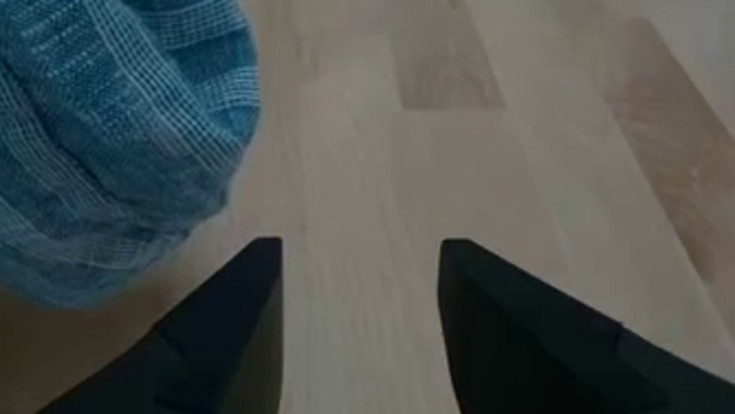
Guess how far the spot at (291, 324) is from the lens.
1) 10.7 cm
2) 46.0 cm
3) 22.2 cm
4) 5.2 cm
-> 3) 22.2 cm
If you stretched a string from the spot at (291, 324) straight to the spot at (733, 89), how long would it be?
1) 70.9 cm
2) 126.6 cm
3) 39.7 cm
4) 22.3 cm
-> 4) 22.3 cm
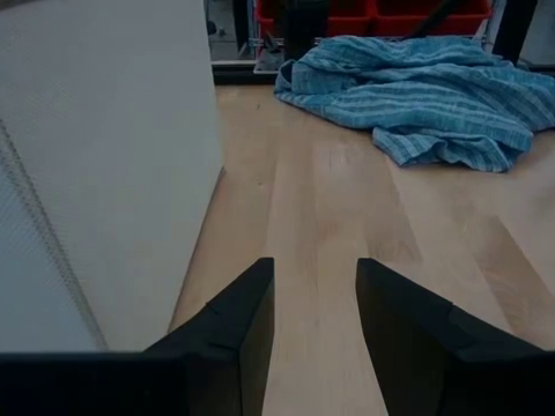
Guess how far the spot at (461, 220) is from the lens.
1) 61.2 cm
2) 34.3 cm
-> 2) 34.3 cm
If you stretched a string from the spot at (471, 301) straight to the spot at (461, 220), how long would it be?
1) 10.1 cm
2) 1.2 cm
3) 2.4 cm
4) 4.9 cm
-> 1) 10.1 cm
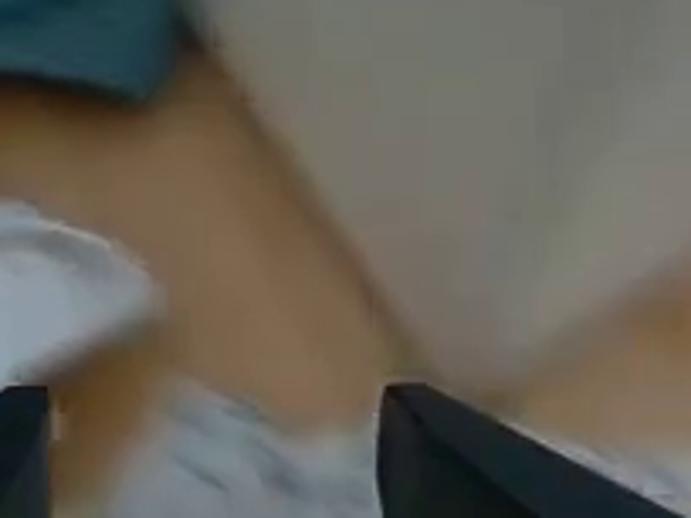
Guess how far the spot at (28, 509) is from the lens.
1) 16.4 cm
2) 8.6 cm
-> 2) 8.6 cm
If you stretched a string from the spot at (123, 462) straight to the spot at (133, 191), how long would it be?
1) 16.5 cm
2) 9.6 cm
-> 2) 9.6 cm
